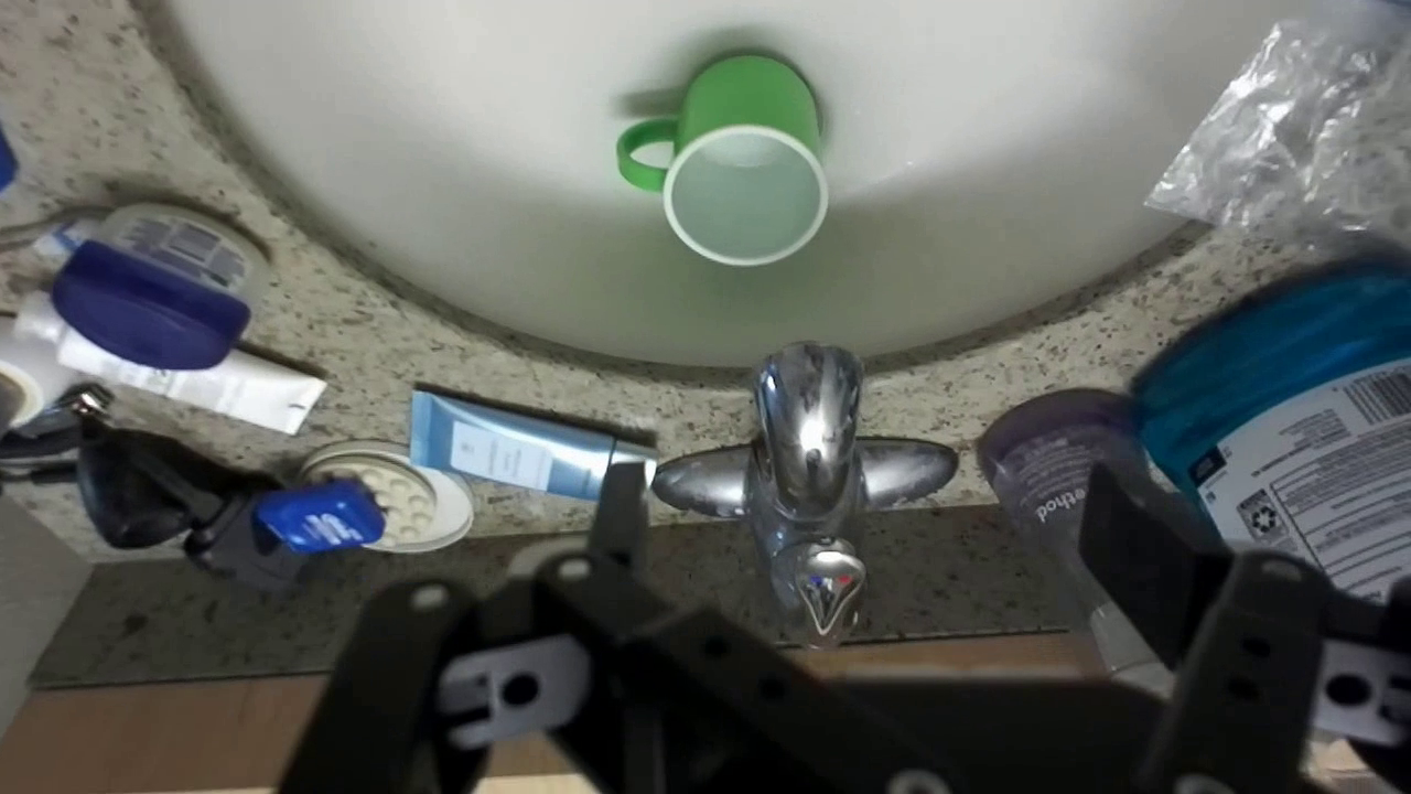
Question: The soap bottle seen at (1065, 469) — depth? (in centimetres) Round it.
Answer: 37

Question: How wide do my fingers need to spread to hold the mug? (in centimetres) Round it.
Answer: 9

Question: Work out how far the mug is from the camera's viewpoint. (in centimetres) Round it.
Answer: 36

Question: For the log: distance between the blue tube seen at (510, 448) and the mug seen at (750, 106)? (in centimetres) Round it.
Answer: 19

